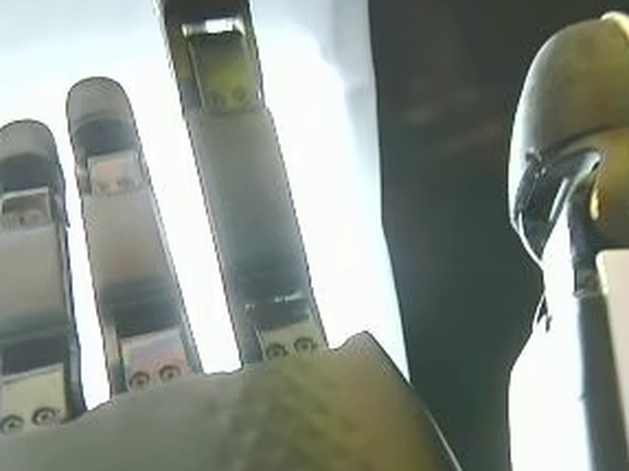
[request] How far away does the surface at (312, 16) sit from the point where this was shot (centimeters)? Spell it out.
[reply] Fifty-two centimetres.
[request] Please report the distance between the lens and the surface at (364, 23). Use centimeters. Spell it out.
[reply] Fifty-four centimetres.
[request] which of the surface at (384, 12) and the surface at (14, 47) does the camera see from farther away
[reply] The surface at (384, 12).
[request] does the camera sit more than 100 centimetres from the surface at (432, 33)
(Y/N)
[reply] N.
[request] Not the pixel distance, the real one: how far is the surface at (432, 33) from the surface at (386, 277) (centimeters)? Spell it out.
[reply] Nineteen centimetres.
